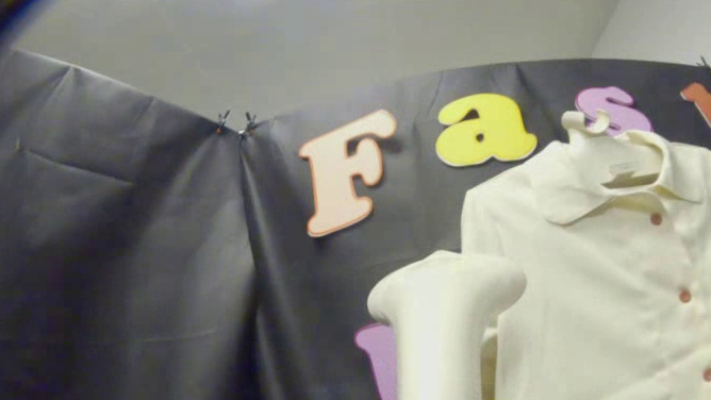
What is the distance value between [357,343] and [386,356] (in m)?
0.08

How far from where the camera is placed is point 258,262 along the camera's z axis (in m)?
0.81

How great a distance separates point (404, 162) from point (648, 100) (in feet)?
2.52

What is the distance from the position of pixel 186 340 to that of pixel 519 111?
0.99m

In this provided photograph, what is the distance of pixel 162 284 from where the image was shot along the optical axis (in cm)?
64.7

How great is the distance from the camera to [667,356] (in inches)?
7.50

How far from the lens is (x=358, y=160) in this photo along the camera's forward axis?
0.88 meters

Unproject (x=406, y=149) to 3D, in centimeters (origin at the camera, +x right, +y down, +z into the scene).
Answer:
(12.0, -14.7, 86.5)

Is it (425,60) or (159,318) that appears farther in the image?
(425,60)

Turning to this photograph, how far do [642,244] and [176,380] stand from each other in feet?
2.60

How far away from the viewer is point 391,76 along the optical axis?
2236mm

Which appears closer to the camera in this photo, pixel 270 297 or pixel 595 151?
pixel 595 151

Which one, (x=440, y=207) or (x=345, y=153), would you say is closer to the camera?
(x=440, y=207)

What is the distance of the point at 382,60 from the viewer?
214.1 cm

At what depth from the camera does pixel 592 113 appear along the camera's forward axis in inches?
30.11

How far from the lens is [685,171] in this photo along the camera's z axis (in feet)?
0.98

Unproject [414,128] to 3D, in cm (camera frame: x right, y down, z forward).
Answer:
(14.4, -22.1, 89.9)

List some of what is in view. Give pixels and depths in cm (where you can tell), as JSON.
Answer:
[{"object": "black cloth wall", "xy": [97, 285]}, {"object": "cream button-up shirt", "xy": [650, 330], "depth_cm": 21.4}]
